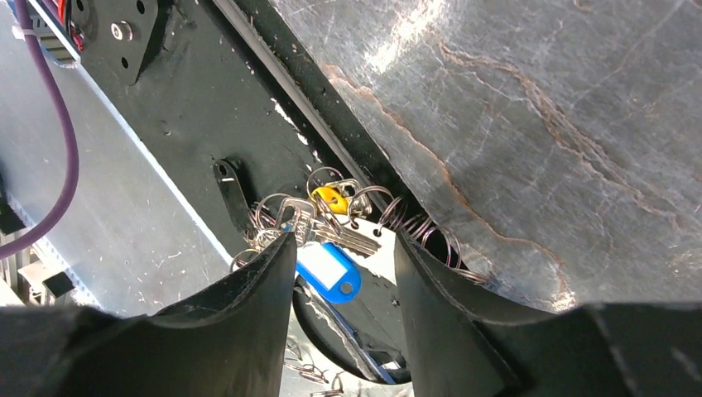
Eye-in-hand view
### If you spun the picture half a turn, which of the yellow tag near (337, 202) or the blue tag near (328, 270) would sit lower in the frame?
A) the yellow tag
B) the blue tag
A

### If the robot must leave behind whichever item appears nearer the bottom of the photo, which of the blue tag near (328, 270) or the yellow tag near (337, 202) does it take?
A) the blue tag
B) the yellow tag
B

